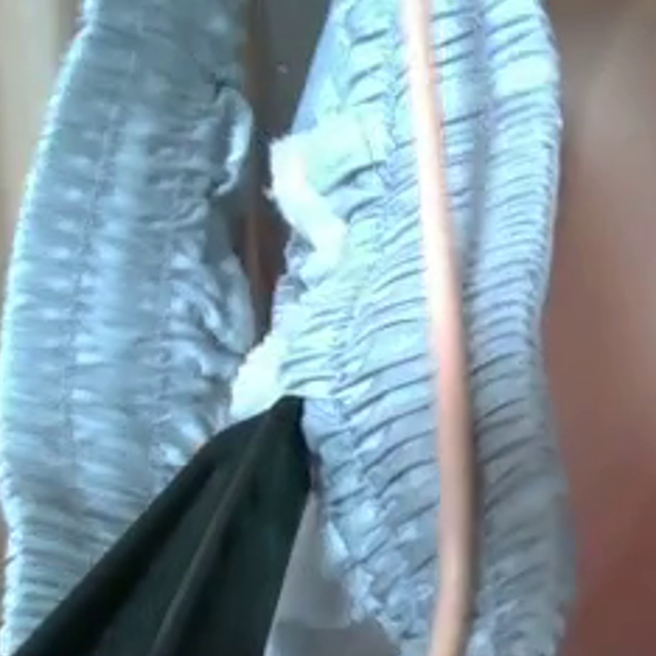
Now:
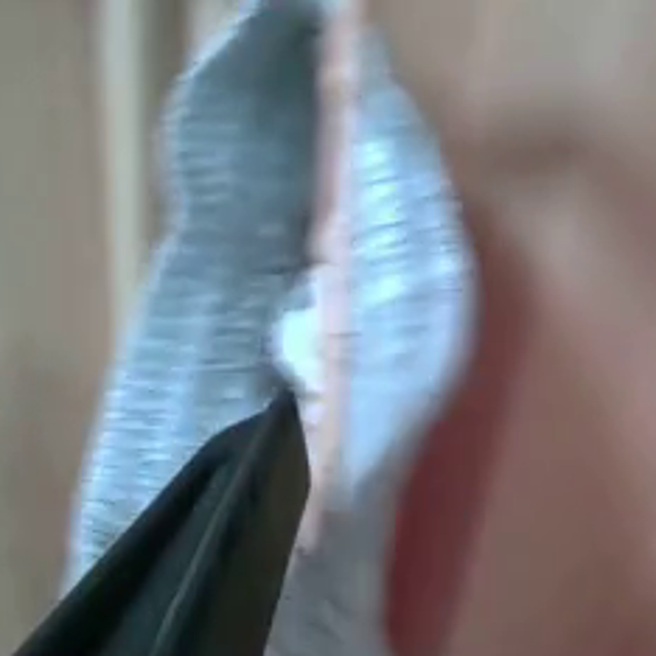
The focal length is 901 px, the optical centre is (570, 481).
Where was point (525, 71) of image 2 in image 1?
out of view
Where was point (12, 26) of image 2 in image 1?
out of view
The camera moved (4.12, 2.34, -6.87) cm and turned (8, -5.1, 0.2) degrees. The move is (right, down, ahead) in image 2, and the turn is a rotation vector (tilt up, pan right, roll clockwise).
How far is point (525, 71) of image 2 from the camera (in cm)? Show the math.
Match in image 1: out of view, so can't triangulate
Depth ≈ 35.4 cm
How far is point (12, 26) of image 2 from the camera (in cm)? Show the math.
Match in image 1: out of view, so can't triangulate
Depth ≈ 43.6 cm
